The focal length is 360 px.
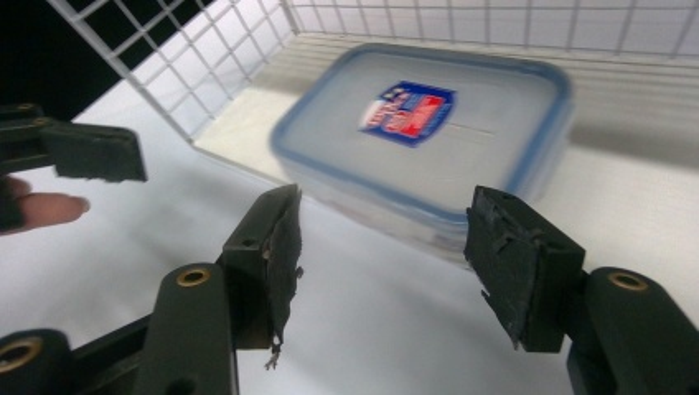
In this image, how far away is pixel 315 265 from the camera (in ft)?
0.69

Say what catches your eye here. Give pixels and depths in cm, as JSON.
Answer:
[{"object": "box", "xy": [429, 130], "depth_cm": 15.1}]

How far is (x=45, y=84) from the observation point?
0.55m

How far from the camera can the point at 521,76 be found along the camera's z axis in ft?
0.51

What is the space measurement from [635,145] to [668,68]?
6.0cm

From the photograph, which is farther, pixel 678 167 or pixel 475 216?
pixel 678 167

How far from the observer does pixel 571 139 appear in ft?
0.62

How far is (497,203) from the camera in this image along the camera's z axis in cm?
8.9

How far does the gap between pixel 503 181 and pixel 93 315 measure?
265mm

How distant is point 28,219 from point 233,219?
0.11m

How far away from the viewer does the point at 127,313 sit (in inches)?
9.05

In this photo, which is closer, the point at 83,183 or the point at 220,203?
the point at 220,203

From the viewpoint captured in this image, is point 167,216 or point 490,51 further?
point 167,216

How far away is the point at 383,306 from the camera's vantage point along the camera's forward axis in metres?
0.18

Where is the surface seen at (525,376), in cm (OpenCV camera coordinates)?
(7.3, 7.4, 14.7)

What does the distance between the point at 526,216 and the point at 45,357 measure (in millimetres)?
92

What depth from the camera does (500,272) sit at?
8.6cm

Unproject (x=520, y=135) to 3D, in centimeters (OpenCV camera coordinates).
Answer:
(6.6, -2.4, 13.8)
